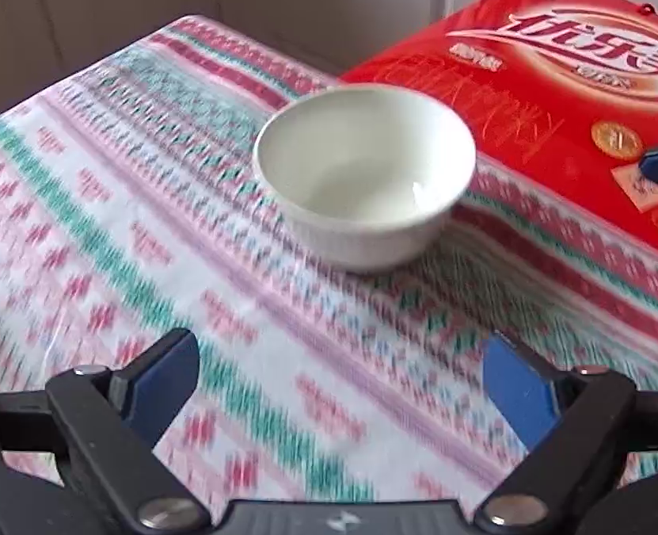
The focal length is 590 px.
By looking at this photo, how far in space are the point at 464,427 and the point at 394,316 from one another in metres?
0.066

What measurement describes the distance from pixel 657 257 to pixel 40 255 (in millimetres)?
356

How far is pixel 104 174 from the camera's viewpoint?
1.186 feet

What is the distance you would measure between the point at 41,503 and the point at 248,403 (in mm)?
205

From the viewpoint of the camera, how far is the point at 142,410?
0.376ft

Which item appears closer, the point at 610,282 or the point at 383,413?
the point at 383,413

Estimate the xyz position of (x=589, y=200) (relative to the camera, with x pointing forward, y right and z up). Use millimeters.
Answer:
(346, 164, 39)

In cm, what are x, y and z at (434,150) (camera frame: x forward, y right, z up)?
(30.9, 5.6, 6.2)

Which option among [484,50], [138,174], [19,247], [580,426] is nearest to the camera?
[580,426]

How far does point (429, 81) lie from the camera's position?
0.426m

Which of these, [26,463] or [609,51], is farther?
[609,51]

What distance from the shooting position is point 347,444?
9.71 inches

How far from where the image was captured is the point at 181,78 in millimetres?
427

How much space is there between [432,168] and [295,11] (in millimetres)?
830

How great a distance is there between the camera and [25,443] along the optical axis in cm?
9.4

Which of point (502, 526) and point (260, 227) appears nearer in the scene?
point (502, 526)

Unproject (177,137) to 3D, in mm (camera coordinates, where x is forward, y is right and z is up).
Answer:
(382, -102, 86)

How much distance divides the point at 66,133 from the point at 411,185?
250 millimetres

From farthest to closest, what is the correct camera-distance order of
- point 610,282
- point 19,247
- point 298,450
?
point 19,247
point 610,282
point 298,450

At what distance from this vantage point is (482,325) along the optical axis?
28.0 centimetres

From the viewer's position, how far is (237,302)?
29.5cm

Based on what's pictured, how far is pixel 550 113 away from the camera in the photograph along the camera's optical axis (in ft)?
1.309
